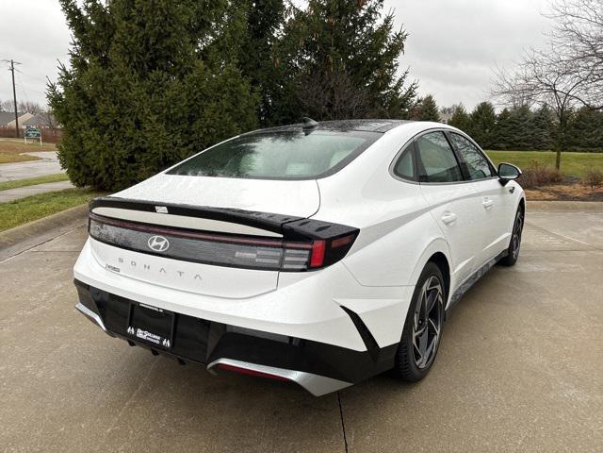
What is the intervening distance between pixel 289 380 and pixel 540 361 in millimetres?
1829

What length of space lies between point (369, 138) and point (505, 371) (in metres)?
1.61

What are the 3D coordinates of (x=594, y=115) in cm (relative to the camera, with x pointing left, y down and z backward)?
(-1992, -751, -3091)

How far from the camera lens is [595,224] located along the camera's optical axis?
743 centimetres

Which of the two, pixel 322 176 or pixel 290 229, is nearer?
pixel 290 229

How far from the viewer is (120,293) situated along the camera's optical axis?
7.35ft

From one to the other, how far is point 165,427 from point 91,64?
745cm

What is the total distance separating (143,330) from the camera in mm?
2184

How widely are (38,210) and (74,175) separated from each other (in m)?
1.68

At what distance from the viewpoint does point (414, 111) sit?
613 inches

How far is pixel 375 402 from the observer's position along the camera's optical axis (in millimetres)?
2434

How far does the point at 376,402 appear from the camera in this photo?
7.98 feet

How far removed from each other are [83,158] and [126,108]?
4.51ft

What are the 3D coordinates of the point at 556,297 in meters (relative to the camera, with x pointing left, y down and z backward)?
(-2.23, 0.62, -3.98)

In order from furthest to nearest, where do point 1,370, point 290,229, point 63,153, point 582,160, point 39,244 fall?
point 582,160 > point 63,153 > point 39,244 > point 1,370 > point 290,229

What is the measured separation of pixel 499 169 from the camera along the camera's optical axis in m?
4.22

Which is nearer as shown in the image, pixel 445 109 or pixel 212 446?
pixel 212 446

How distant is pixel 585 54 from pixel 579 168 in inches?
318

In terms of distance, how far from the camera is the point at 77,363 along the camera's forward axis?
284 cm

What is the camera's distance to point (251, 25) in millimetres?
12797

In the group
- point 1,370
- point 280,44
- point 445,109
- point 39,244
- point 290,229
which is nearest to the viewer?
point 290,229

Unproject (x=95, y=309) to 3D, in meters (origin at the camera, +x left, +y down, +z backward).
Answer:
(1.09, 0.43, -2.40)

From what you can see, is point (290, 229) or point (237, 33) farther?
point (237, 33)
